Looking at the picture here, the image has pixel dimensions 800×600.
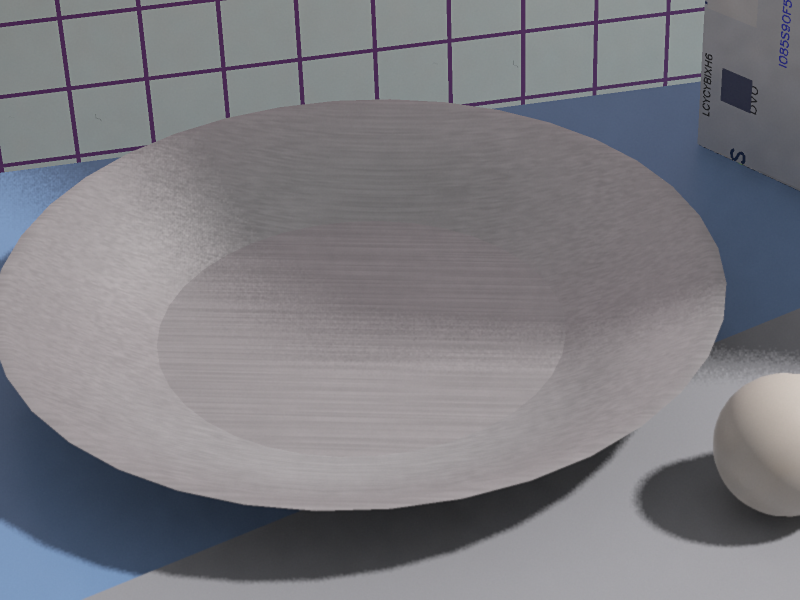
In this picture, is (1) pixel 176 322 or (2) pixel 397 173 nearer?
(1) pixel 176 322

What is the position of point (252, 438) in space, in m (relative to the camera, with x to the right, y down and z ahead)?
(-0.038, 0.036, 0.552)

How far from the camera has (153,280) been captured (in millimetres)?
610

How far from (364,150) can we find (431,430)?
0.129 m

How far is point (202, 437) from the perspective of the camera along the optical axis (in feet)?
1.797

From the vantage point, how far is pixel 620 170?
24.64 inches

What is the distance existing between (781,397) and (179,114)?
0.451 m

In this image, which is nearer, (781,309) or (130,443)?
(130,443)

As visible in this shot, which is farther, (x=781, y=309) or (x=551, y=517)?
(x=781, y=309)

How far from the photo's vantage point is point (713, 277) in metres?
0.575

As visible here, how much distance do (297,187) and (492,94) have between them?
0.303m

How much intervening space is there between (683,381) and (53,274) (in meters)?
0.180

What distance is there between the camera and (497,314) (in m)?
0.595

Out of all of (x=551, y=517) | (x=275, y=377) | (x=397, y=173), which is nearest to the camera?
(x=551, y=517)

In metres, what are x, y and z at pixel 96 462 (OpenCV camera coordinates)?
(-0.079, 0.042, 0.556)

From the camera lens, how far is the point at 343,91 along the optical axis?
0.918 m

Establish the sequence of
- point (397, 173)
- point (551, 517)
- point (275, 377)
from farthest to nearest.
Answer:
1. point (397, 173)
2. point (275, 377)
3. point (551, 517)

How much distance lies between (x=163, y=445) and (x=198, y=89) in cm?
39.0

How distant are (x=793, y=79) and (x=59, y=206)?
0.221 metres

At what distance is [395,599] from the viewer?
1.659 ft

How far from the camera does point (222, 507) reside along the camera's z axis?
0.539 meters

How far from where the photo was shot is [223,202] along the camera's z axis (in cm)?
63.7

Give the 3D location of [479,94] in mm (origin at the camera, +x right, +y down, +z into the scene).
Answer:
(35, -90, 933)
